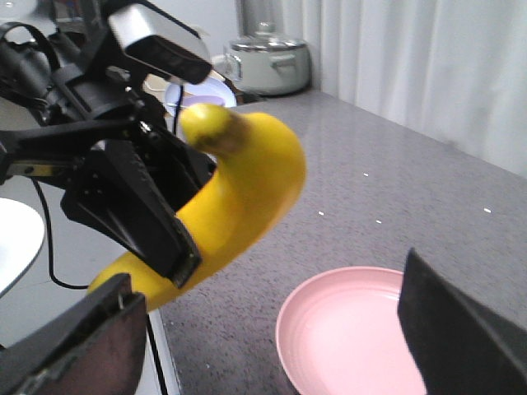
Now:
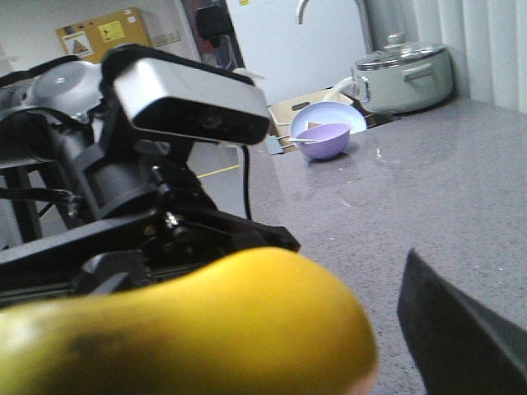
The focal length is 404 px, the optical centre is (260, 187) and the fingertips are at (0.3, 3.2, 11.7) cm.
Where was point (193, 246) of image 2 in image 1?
[149, 153]
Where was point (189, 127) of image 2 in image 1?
[159, 61]
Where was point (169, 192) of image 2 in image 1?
[144, 106]
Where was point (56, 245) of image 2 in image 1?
[60, 132]
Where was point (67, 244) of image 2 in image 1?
[68, 133]
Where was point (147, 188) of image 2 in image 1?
[127, 102]
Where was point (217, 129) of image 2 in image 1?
[176, 67]
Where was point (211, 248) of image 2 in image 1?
[166, 156]
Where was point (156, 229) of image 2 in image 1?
[129, 133]
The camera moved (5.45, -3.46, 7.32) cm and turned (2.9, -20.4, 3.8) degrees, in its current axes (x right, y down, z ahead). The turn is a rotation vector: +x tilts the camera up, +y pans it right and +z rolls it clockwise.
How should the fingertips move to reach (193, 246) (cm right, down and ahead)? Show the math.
In image 1: (149, 153)
Lens distortion: small
Without the rotation = (149, 153) rotated by (-2.9, 20.4, -3.8) degrees = (294, 177)
Shift in x = 294 − 193 = 101 px
Pixels from centre = 294 − 260 = 34 px
Depth = (focal length × move right − pixels from centre × move ahead) / shift = (404 × 5.45 − 34 × 7.32) / 101 = (2201.8 − 248.88) / 101 = 1952.92 / 101 = 19.3 cm
Right of the camera = (x − centre x) × depth / focal length = (193 − 260) × 19.3 / 404 = -3.2 cm
Down from the camera = (y − centre y) × depth / focal length = (246 − 187) × 19.3 / 404 = 2.8 cm
Offset = (right, down, depth) − fingertips = (-3.2, 2.8, 19.3) − (0.3, 3.2, 11.7) = (-3.5, -0.4, 7.6) cm
Would the fingertips close on that exact spot? no
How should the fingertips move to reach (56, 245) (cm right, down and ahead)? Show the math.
In image 1: (60, 132)
Lens distortion: small
Without the rotation = (60, 132) rotated by (-2.9, 20.4, -3.8) degrees = (216, 165)
Shift in x = 216 − 56 = 160 px
Pixels from centre = 216 − 260 = -44 px
Depth = (focal length × move right − pixels from centre × move ahead) / shift = (404 × 5.45 − (-44) × 7.32) / 160 = (2201.8 − (-322.08)) / 160 = 2523.88 / 160 = 15.8 cm
Right of the camera = (x − centre x) × depth / focal length = (56 − 260) × 15.8 / 404 = -8.0 cm
Down from the camera = (y − centre y) × depth / focal length = (245 − 187) × 15.8 / 404 = 2.3 cm
Offset = (right, down, depth) − fingertips = (-8.0, 2.3, 15.8) − (0.3, 3.2, 11.7) = (-8.3, -0.9, 4.1) cm
Would the fingertips close on that exact spot? no
